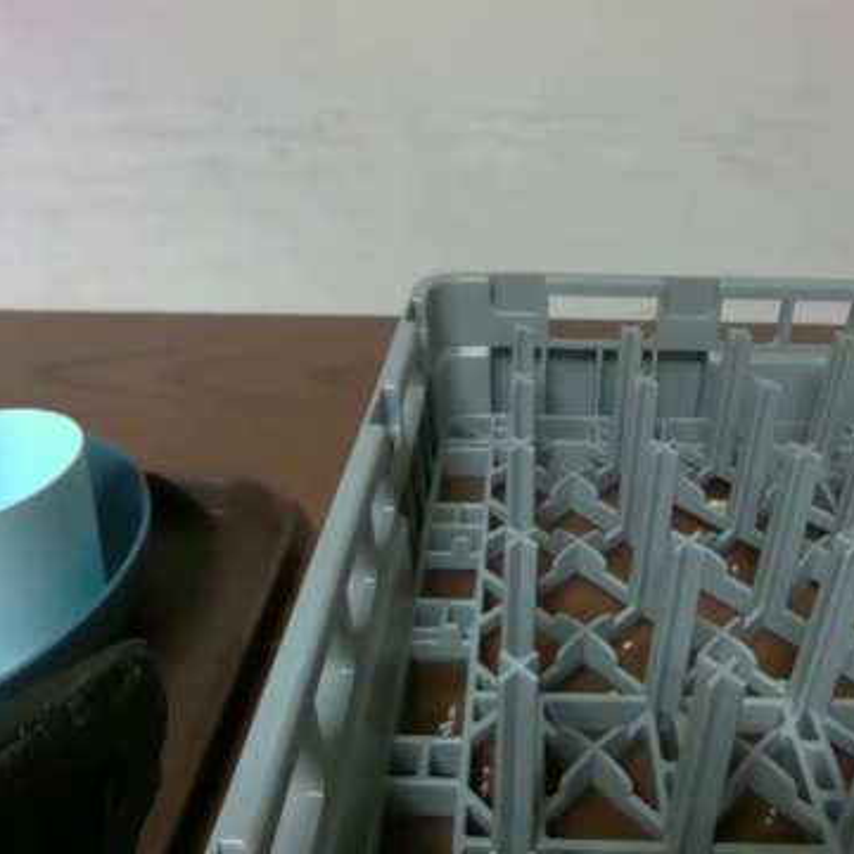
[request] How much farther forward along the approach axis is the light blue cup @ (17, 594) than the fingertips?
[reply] 14.9 centimetres
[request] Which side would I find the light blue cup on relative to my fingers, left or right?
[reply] left
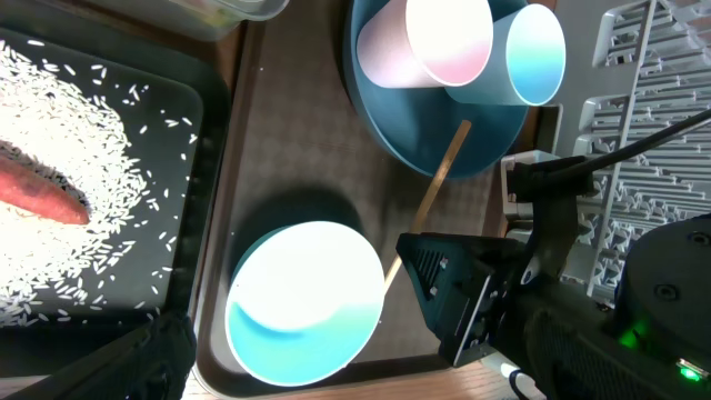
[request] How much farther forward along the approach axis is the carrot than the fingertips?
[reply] 10.0 centimetres
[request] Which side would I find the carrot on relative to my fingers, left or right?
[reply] left
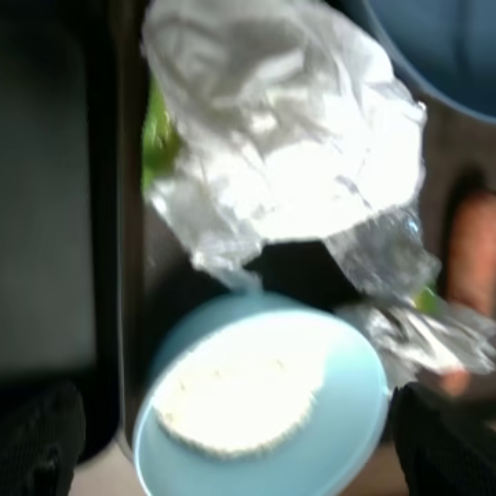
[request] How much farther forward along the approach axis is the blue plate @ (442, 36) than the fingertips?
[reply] 16.4 centimetres
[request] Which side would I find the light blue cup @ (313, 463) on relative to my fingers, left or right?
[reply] right
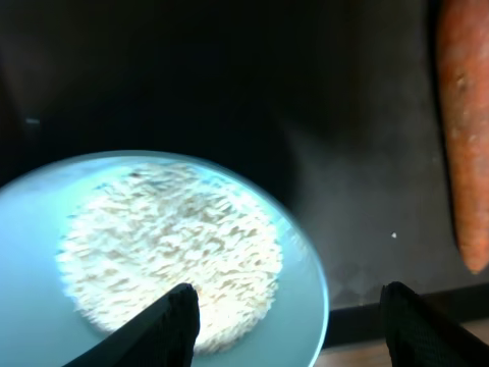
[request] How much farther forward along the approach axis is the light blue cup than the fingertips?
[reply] 1.5 centimetres
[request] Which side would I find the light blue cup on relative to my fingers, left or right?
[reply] left
